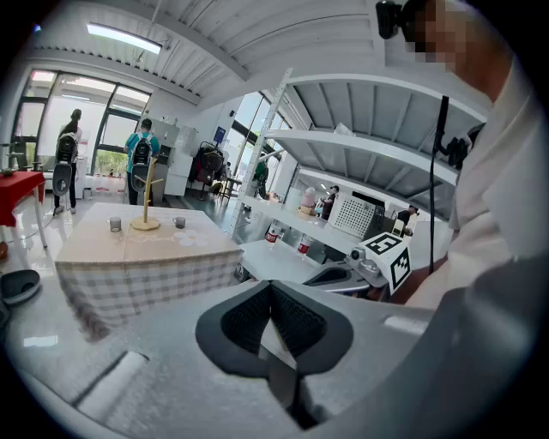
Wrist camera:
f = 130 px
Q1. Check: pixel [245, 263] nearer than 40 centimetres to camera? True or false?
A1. false

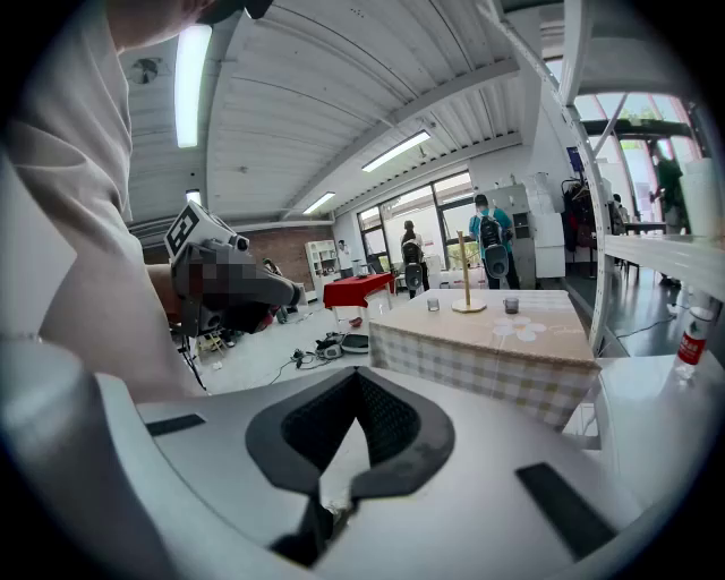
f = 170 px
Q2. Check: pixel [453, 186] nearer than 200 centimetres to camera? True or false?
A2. false

